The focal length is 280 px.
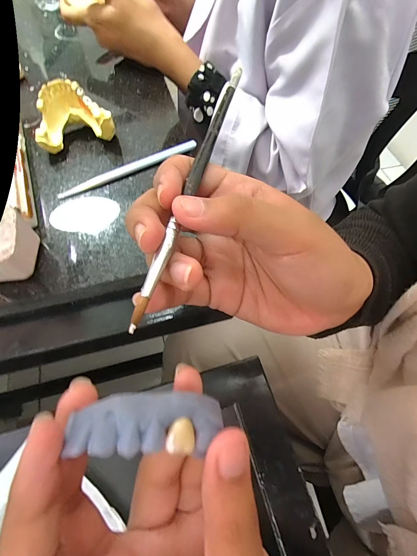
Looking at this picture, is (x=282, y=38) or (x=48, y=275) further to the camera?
(x=282, y=38)

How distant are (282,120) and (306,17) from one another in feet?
0.29

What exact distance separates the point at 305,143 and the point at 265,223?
0.25m

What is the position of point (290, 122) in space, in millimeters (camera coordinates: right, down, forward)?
(93, -176, 316)

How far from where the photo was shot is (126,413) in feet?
0.29

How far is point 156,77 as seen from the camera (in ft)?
1.16

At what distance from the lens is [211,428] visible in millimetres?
93

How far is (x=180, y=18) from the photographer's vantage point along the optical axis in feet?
1.36

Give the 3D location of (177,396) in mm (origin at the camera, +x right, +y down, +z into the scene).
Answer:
(-10, 40, 94)

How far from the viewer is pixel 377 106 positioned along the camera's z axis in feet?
1.10

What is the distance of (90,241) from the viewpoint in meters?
0.23

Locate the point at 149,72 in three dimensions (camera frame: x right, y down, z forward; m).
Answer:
(-0.076, -0.265, 0.361)

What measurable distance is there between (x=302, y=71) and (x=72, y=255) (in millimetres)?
289

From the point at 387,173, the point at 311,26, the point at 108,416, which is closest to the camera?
the point at 108,416

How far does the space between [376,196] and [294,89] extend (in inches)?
14.23

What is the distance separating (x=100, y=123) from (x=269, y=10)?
0.20 m

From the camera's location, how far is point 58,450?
3.22 inches

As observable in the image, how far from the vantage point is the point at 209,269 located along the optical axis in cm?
14.9

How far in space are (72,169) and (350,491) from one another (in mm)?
413

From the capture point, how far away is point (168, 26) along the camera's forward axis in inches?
12.11

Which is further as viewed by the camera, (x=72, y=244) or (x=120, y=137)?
(x=120, y=137)

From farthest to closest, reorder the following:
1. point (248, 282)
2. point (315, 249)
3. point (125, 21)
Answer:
point (125, 21)
point (248, 282)
point (315, 249)

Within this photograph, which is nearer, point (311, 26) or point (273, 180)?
point (311, 26)
